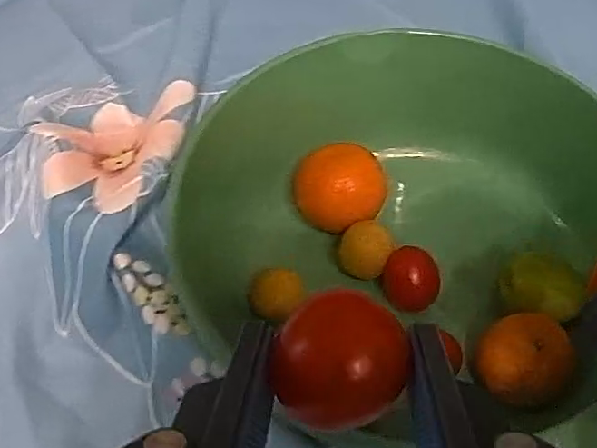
Determine the distance from the large orange at (337, 182) to the smooth glossy red tomato at (413, 276). Give it in cm. Number only. 5.8
Can you tell how far the green bowl at (504, 157) is from the camera? Give it in cm. Number only. 29.6
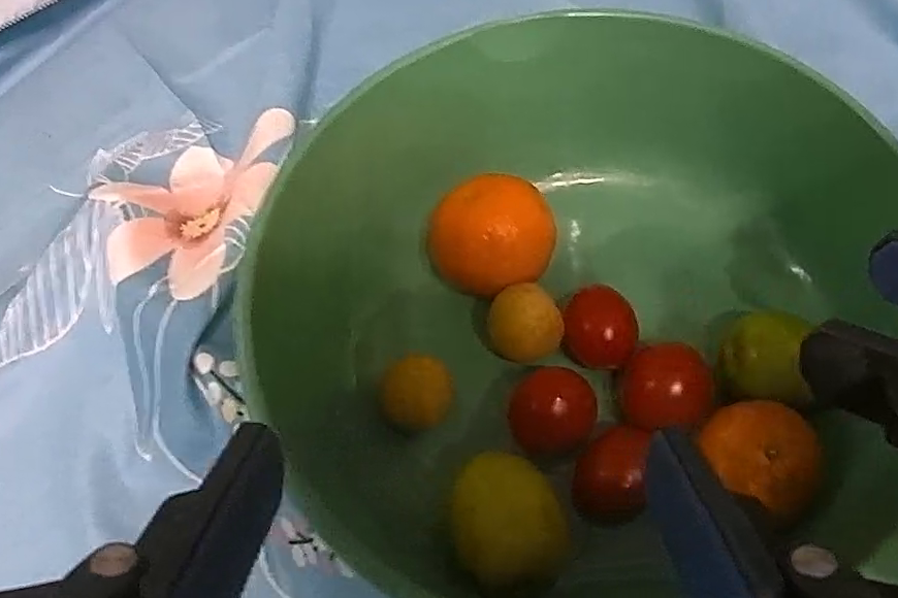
Determine the distance from the smooth glossy red tomato at (667, 387) to the green bowl at (713, 181). Give it in cm. Number only. 9.6
Can you tell how far the green bowl at (713, 181) is from the camera? Give it in cm. Number only. 23.9
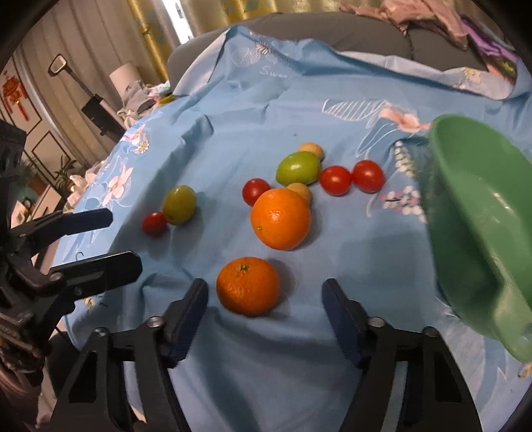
Determine the distance from the green fruit at (300, 167) to the small orange at (248, 284). Give it in cm. Number only. 11.6
Can you tell how far the small orange at (248, 284) is from the camera? Give it in cm. Number only. 11.9
